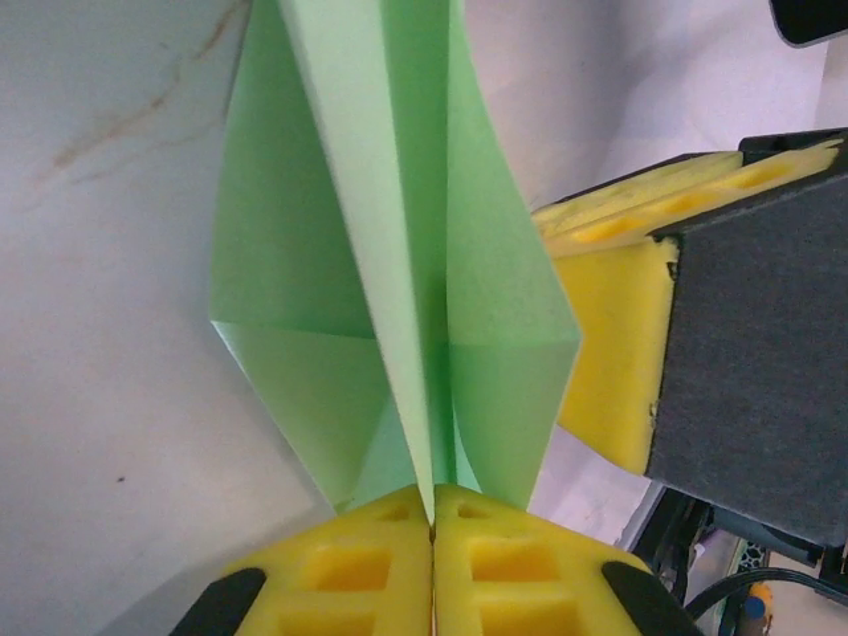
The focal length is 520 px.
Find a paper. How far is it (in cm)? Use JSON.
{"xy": [337, 285], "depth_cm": 8.2}
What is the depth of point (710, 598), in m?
0.261
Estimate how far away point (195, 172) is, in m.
0.062
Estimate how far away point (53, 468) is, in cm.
5.7
